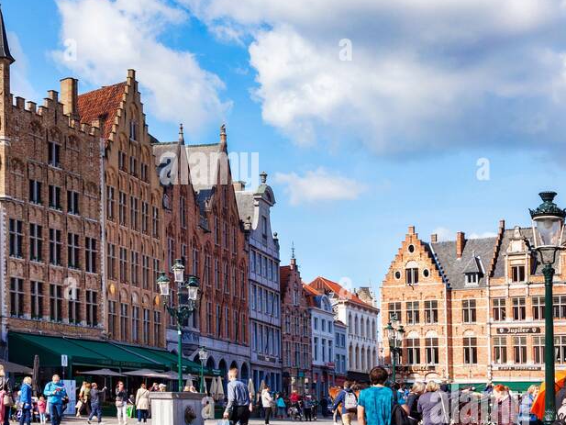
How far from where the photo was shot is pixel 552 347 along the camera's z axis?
1344cm

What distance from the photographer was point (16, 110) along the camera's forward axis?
179ft

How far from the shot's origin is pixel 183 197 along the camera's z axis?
7191 cm

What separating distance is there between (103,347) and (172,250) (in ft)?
41.4

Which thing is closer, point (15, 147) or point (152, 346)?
point (15, 147)

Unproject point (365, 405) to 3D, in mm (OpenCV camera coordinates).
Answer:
(863, 2025, 13098)

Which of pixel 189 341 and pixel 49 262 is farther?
pixel 189 341

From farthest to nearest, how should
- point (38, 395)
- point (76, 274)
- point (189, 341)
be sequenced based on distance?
point (189, 341) → point (76, 274) → point (38, 395)

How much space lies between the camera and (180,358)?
29467 mm

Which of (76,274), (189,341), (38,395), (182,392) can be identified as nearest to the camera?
(182,392)

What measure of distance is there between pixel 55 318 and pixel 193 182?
23.6 metres

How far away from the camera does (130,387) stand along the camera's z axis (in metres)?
62.0

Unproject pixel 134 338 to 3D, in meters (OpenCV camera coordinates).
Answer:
(-7.67, 6.49, 63.65)

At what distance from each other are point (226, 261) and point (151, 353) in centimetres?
1700

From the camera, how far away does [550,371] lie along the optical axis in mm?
13420

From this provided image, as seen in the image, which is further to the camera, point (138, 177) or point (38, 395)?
point (138, 177)

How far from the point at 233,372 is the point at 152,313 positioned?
146 feet

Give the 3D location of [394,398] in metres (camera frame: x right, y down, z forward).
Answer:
(1.18, 1.96, 13.16)

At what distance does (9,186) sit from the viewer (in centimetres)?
5357

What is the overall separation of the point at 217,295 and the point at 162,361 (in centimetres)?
1444

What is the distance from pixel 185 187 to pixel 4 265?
20.5m

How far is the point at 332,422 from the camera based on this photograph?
54.6 metres

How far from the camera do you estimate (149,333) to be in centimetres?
6575
